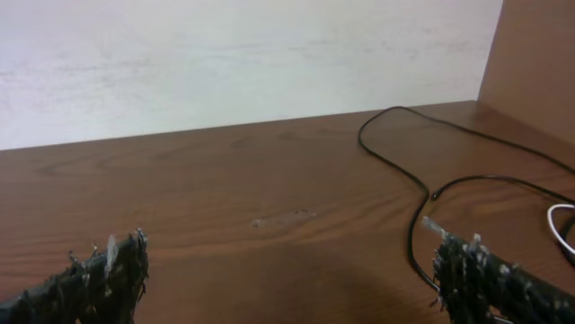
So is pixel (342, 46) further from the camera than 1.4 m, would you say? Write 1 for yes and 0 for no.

0

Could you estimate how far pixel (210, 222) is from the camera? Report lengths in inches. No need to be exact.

14 in

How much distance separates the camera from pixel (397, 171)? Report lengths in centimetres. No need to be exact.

44 cm

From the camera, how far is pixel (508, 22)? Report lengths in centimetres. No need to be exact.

57 cm

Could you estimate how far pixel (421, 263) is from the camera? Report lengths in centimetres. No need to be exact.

30 cm

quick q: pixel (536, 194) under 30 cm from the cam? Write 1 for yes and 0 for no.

0

